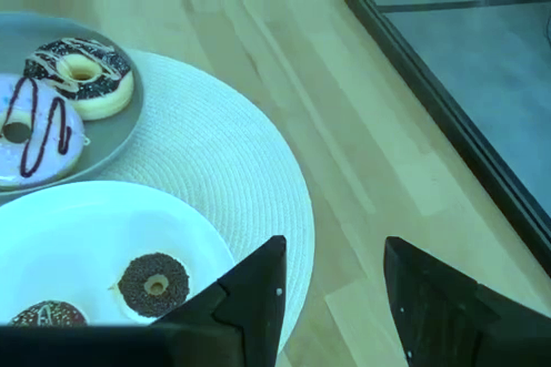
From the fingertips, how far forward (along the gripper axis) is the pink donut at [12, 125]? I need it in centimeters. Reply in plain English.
16.1 centimetres in the pointing direction.

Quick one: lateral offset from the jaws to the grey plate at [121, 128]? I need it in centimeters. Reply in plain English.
Roughly 17.0 centimetres to the left for the grey plate at [121, 128].

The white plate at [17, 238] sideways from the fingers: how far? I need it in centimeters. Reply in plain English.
Roughly 21.0 centimetres to the left for the white plate at [17, 238].

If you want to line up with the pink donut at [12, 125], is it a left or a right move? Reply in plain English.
Left, as far as I can tell.

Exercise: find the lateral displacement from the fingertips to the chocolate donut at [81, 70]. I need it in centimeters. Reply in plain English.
Maybe 20.3 centimetres to the left.

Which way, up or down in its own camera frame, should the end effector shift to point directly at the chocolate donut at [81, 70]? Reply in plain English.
Camera frame says up.

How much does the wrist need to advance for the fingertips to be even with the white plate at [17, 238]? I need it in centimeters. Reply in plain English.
Close to 12.5 centimetres.

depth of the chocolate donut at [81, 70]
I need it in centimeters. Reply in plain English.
It's 30.9 centimetres away.

